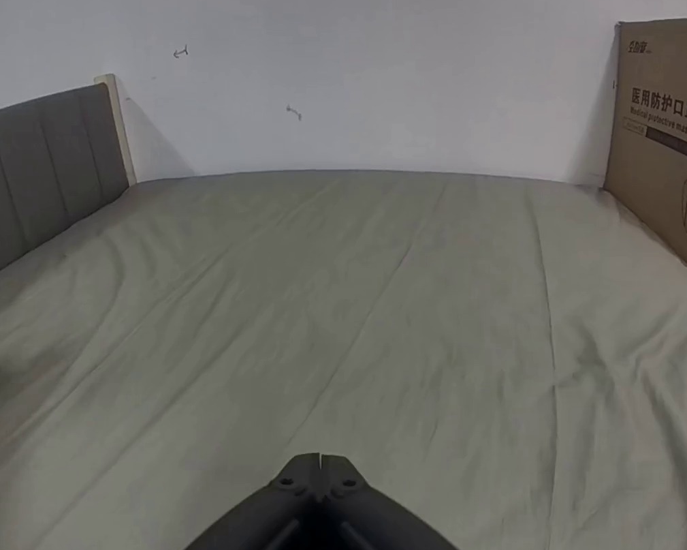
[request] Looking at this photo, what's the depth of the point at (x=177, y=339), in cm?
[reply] 43.5
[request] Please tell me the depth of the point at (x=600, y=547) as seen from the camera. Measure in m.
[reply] 0.201
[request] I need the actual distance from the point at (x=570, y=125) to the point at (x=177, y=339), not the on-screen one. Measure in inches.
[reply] 43.9
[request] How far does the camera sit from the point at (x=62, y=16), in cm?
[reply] 91.6
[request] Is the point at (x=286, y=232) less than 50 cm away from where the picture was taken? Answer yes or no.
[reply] No
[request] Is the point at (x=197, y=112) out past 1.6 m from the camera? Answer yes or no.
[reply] No
